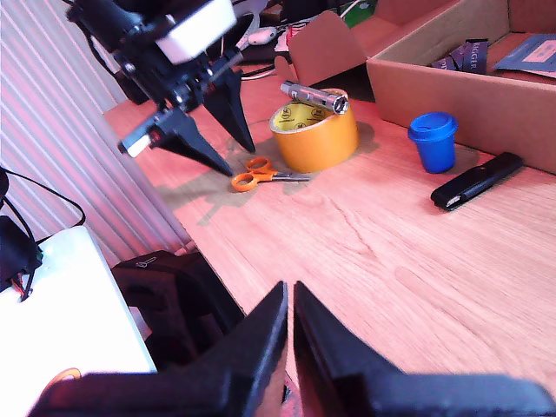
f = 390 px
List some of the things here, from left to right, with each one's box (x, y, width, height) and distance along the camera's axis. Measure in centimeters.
orange scissors: [231, 157, 79, 35]; 44.1 cm
white computer mouse: [248, 27, 29, 18]; 79.7 cm
orange tape roll: [270, 102, 89, 71]; 38.1 cm
silver flashlight: [281, 81, 68, 34]; 36.7 cm
cardboard box: [367, 0, 189, 174]; 28.9 cm
blue plastic cup: [408, 112, 50, 62]; 30.6 cm
dark blue packet: [431, 56, 26, 14]; 41.1 cm
dark blue packet: [450, 42, 18, 28]; 40.8 cm
dark blue packet: [461, 39, 27, 36]; 39.4 cm

